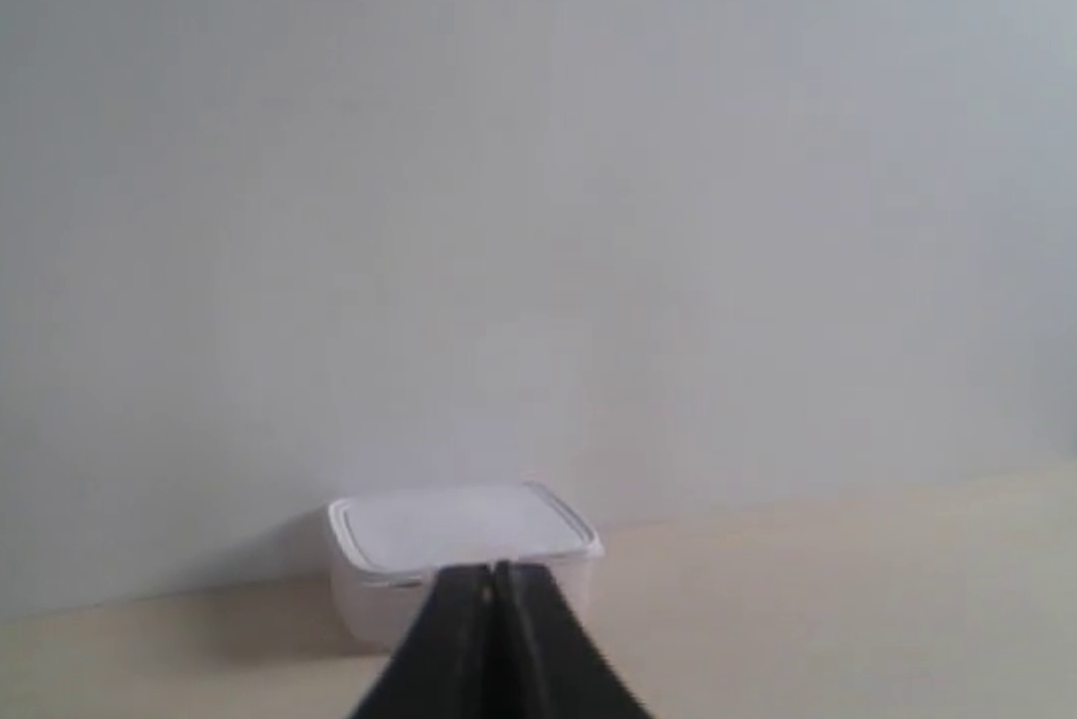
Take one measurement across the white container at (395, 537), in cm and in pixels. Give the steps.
Actual span ≈ 19.1 cm
Opposite edges: (330, 578), (598, 542)
Span in pixels = sqrt((598 - 330)^2 + (578 - 542)^2) = 270 px
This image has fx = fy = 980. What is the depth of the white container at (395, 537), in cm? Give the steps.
Distance = focal length * actual span / span in pixels = 980 * 19.1 / 270 = 69.3 cm
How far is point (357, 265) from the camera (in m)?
0.70
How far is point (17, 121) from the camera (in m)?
0.59
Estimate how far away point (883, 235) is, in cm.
85.8
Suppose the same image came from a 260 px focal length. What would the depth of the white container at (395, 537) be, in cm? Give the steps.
Distance = focal length * actual span / span in pixels = 260 * 19.1 / 270 = 18.4 cm
